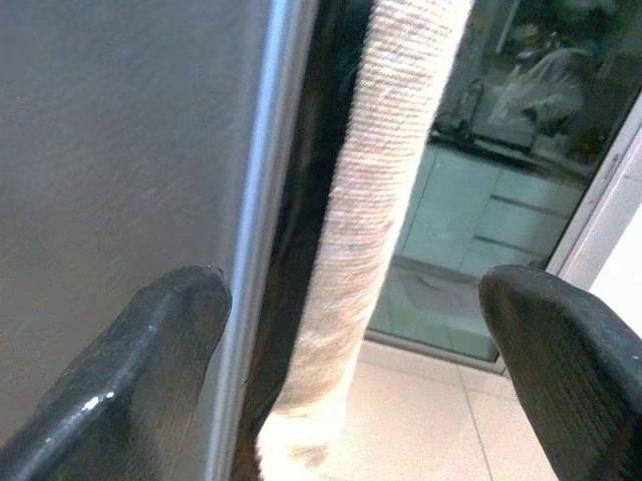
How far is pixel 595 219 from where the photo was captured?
128.4cm

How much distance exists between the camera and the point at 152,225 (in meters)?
0.110

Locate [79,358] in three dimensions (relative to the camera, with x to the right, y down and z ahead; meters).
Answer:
(-0.038, 0.018, 0.062)

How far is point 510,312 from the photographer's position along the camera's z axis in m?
0.086

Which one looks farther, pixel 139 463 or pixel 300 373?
pixel 300 373

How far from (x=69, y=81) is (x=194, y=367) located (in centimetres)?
6.4

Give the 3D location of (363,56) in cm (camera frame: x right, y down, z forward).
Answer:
(0.8, -3.6, 8.0)

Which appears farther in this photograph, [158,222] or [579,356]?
[158,222]

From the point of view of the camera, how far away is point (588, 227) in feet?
4.275

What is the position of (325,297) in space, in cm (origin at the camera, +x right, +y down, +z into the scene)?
(0.0, 1.4, 10.1)

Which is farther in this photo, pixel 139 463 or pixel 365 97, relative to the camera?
pixel 365 97

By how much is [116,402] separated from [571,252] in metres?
1.541

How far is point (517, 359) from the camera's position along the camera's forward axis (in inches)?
3.23

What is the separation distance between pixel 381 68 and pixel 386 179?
0.077 feet

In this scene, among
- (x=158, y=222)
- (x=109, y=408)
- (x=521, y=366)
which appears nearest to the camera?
(x=109, y=408)

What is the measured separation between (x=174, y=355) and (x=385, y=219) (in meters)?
0.054

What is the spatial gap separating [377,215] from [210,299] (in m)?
0.042

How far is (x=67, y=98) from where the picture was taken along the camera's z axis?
0.278 feet

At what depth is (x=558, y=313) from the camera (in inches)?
2.75

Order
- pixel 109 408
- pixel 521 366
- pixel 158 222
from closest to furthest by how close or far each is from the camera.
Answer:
pixel 109 408 → pixel 521 366 → pixel 158 222

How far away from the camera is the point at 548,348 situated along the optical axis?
0.072 meters

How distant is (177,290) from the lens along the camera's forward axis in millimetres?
78

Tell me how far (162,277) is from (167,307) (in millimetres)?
20
